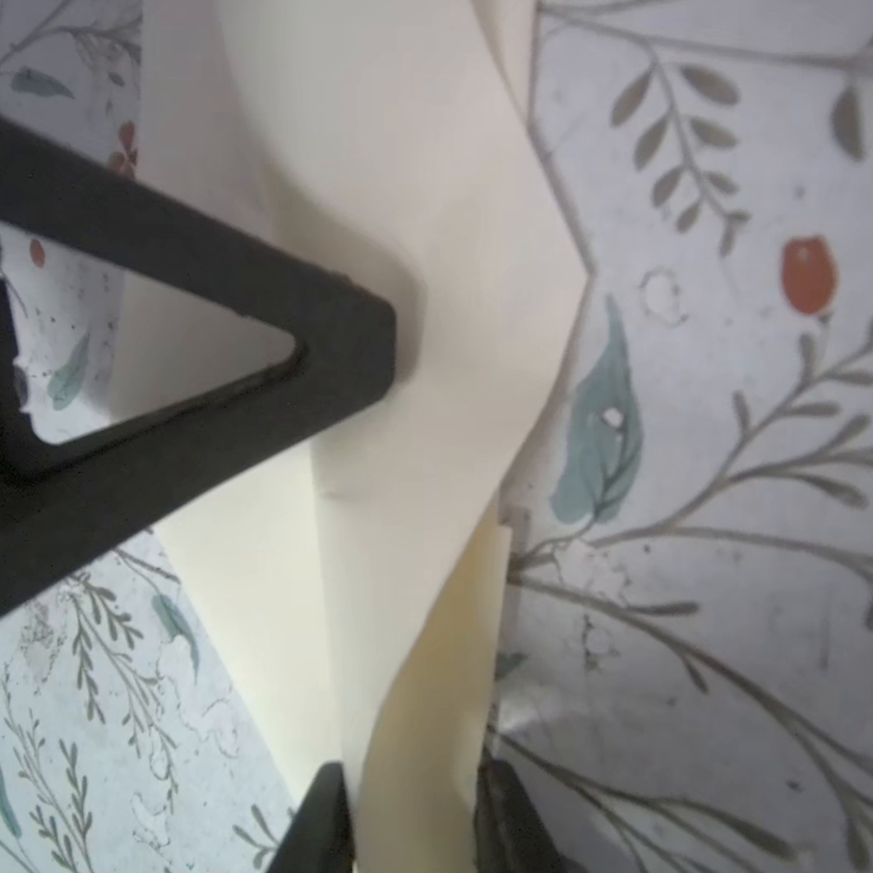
In the gripper's own frame, where vertically is the paper sheet near (404, 215) compared with the gripper's line of pointing (meters)? A rough figure will do.
Up 0.08 meters.

how far till the fingertips are even with the paper sheet near (404, 215)
I need it in meters. A rough figure will do.
About 0.04 meters.

